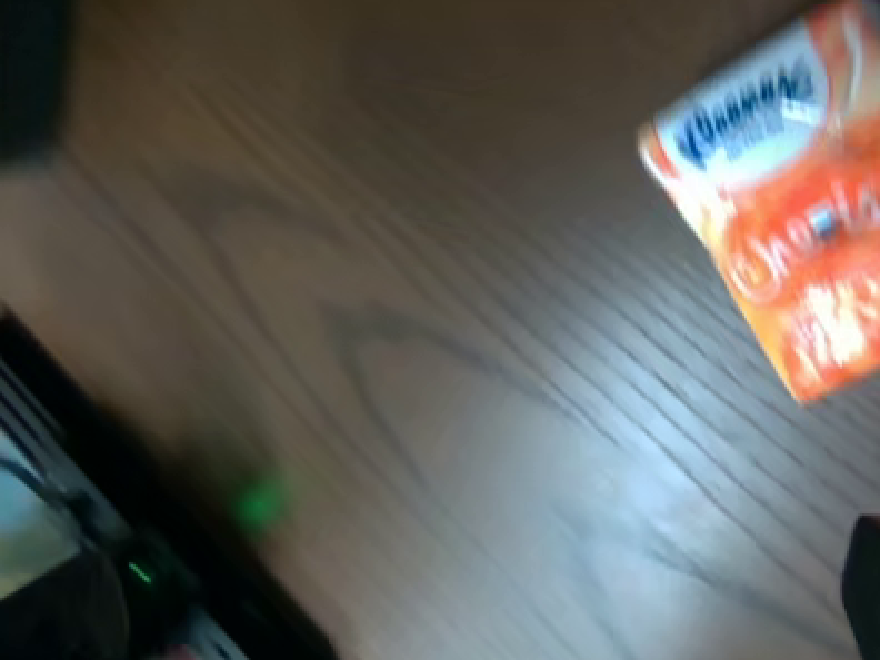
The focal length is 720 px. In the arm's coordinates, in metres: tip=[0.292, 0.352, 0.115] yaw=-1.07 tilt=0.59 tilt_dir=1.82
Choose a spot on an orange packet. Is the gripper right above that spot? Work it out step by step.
Orange packet: pixel (814, 163)
Going straight down, the gripper lands at: (724, 345)
Error right in the image ≈ 0.021 m
Error up in the image ≈ 0.051 m
Image right, in the arm's axes = (cos(yaw), sin(yaw)) = (cos(-1.07), sin(-1.07)) = (0.480, -0.877)
Image up, in the arm's axes = (-sin(yaw), cos(yaw)) = (0.877, 0.480)
Move = error right × image right + error up × image up = 0.021 × (0.480, -0.877) + 0.051 × (0.877, 0.480) = (0.055, 0.006) m
New position = tip + move = (0.292, 0.352) + (0.055, 0.006) = (0.347, 0.358) m
Distance to move = √(0.055² + 0.006²) = 0.055 m
Lined up (within 0.02 m)? 0.055 ≥ 0.02, so no
